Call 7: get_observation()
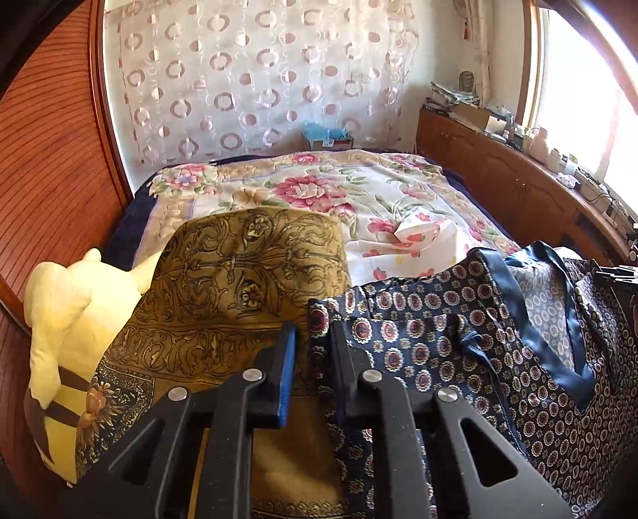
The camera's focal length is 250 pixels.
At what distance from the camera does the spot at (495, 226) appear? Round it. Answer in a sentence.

The camera is 78 cm from the spot at (495, 226).

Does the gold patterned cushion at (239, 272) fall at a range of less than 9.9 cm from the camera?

No

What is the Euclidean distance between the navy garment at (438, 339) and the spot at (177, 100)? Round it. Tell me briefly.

About 190 cm, straight-line.

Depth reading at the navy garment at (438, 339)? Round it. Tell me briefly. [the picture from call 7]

Around 15 cm.

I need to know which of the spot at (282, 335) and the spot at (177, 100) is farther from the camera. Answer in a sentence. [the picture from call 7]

That would be the spot at (177, 100).

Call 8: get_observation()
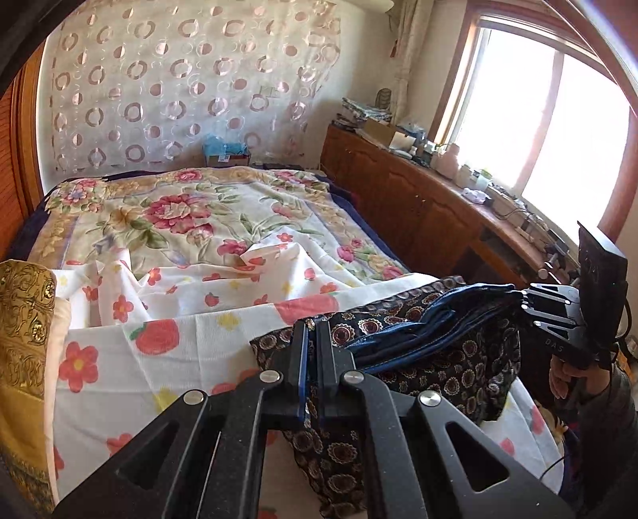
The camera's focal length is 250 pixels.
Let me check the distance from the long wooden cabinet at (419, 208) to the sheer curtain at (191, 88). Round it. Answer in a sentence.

It's about 168 cm.

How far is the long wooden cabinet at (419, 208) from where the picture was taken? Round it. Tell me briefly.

Estimated at 130 cm.

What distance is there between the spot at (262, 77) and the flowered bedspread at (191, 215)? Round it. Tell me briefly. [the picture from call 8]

~131 cm

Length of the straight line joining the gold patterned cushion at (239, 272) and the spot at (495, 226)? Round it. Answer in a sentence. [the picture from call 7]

They're about 102 cm apart.

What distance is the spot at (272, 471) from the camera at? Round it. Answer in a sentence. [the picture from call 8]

I'd say 14 cm.

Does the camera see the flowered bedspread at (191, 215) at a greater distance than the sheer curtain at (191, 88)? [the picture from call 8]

No

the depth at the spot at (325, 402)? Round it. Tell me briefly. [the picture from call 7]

Close to 10 cm.

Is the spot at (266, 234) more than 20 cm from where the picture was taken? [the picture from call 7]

No

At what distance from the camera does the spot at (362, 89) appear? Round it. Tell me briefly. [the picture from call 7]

About 145 cm.

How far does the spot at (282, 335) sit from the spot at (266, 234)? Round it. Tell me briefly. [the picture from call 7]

Approximately 7 cm.

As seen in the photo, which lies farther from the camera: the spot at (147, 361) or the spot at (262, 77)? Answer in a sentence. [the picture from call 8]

The farther one is the spot at (262, 77).

